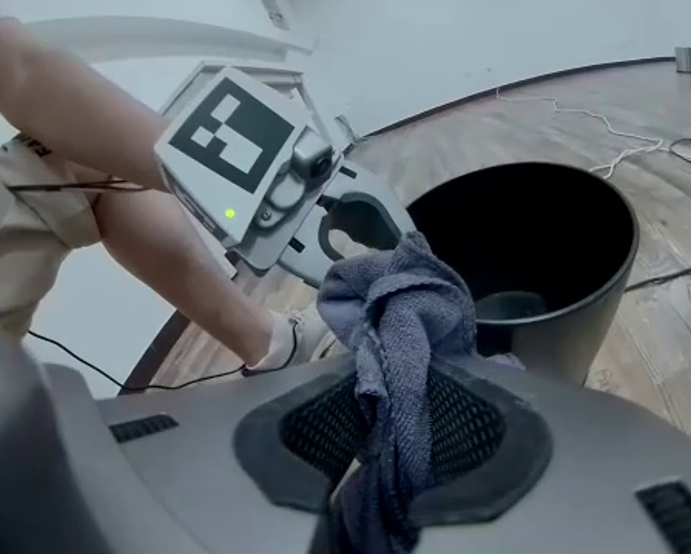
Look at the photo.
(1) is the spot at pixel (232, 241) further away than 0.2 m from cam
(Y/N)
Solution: N.
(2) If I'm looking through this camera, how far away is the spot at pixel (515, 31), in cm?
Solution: 142.7 cm.
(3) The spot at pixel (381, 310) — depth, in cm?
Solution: 10.1 cm.
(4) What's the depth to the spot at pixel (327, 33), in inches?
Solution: 86.2 in.
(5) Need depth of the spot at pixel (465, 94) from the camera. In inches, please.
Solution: 89.1 in.
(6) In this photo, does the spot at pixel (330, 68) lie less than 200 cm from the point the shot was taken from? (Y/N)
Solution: N.
